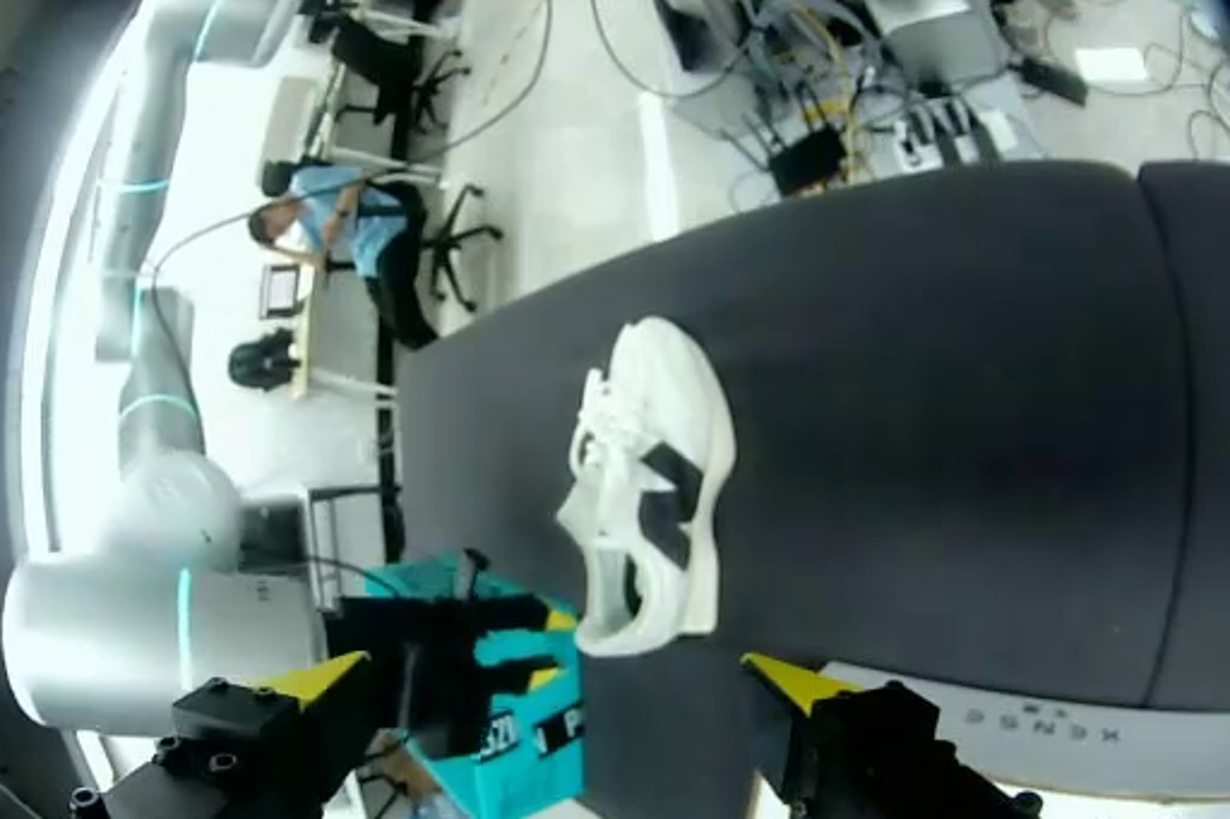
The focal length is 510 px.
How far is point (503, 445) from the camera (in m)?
0.715
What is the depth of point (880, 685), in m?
0.290
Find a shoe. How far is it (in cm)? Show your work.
Location: (649, 452)
Endpoints: (628, 653), (664, 321)
Span in pixels = sqrt((664 - 628)^2 + (653 - 321)^2) = 334 px
Actual span: about 28.2 cm
Distance from the camera = focal length * actual span / span in pixels = 510 * 28.2 / 334 = 43.1 cm
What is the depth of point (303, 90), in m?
2.717
